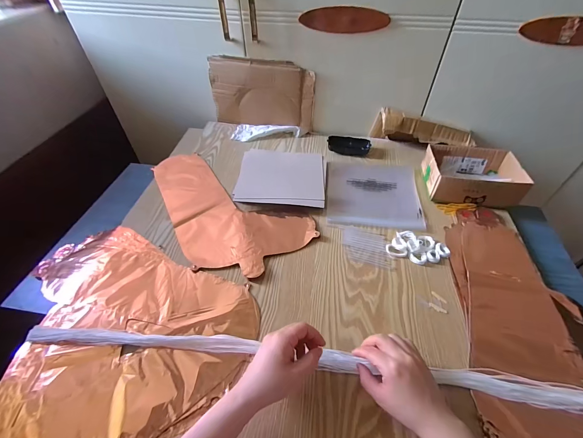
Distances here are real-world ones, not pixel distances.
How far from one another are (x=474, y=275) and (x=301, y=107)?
22.63 inches

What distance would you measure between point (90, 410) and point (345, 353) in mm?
346

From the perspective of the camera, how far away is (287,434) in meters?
0.35

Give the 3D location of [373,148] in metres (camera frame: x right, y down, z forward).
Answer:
(0.230, -0.196, 0.778)

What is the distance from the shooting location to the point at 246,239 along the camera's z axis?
1.815 ft

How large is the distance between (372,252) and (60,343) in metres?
0.52

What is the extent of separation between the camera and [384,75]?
2.386 feet

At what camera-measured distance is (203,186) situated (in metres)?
0.66

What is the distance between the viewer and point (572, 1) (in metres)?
0.68

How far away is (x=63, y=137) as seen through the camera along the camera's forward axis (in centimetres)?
89.4

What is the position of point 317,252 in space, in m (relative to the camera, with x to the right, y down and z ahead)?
(0.049, 0.063, 0.536)

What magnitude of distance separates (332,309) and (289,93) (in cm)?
56.3

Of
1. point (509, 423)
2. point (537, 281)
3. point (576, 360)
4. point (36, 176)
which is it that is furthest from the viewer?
point (36, 176)

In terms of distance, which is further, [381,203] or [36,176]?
[36,176]

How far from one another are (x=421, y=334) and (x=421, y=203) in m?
0.30

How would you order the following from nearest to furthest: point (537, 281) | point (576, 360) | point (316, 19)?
point (576, 360)
point (537, 281)
point (316, 19)

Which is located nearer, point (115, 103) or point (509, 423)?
point (509, 423)

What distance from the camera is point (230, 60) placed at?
0.72 m

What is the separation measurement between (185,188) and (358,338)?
47.6 cm

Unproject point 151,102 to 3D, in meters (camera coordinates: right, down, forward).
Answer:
(-0.507, -0.422, 1.032)

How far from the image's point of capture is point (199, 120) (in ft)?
3.89

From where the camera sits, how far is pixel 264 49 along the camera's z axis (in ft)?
2.25

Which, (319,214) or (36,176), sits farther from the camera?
(36,176)
